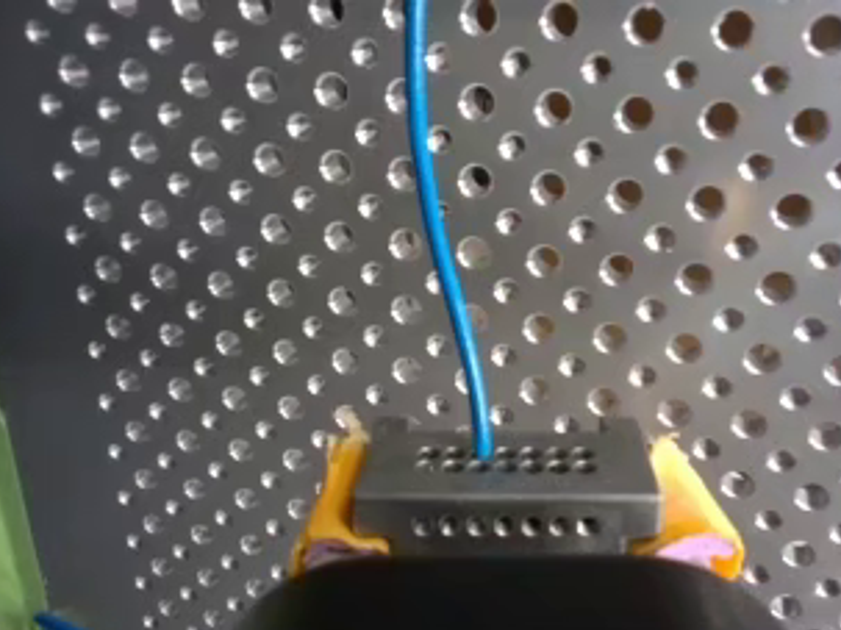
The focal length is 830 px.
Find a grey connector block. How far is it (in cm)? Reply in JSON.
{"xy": [559, 498], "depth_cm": 11.6}
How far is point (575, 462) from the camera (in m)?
0.125
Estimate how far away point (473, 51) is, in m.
0.208
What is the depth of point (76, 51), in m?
0.236
